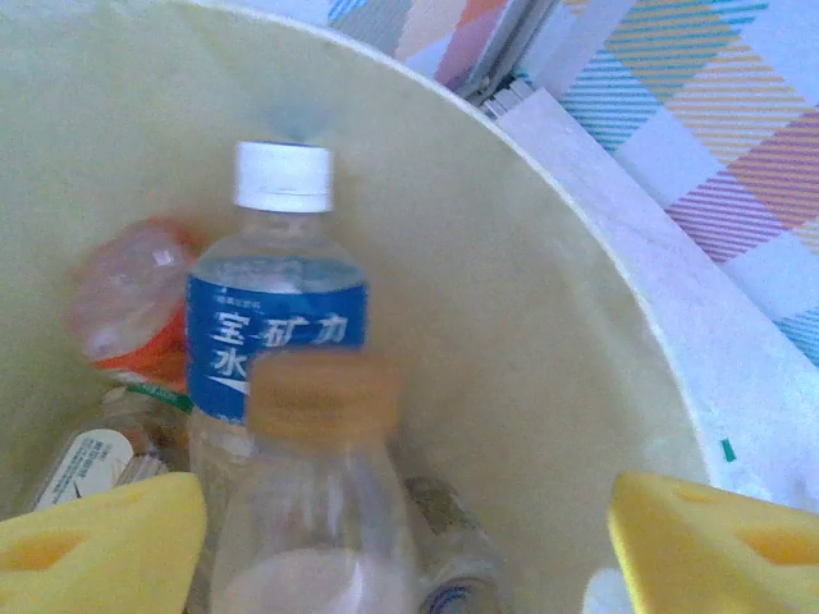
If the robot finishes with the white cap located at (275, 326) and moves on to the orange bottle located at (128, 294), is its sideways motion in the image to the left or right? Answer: Left
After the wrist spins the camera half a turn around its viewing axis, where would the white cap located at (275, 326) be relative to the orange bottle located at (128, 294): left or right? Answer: Left
